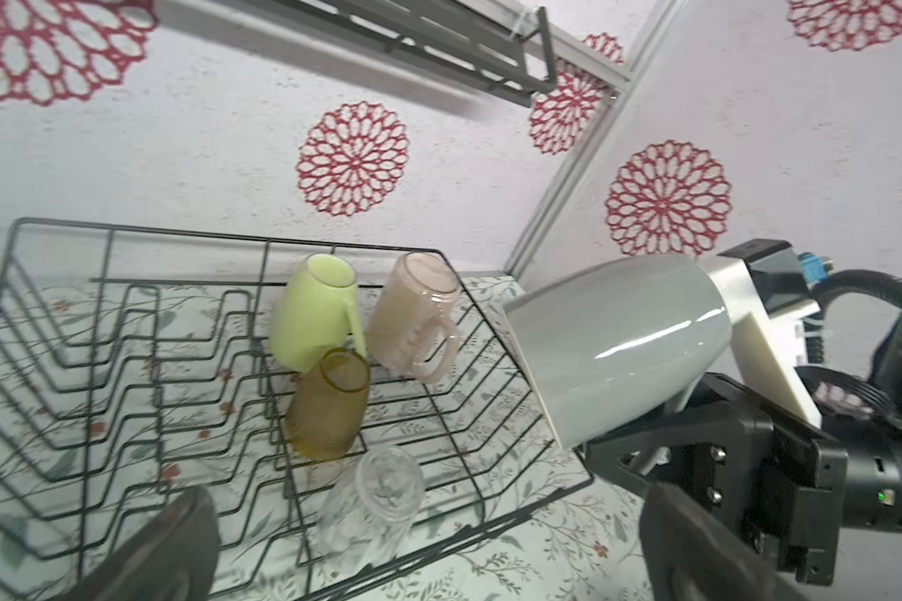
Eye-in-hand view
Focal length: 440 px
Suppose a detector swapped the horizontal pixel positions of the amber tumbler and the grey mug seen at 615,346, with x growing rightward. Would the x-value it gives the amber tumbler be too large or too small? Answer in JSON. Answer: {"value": "too large"}
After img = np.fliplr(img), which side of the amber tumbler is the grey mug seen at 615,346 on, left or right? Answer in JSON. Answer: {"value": "left"}
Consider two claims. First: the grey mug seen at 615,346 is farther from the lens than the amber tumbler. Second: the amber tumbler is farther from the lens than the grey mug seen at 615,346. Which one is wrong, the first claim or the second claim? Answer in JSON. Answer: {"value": "the first claim"}
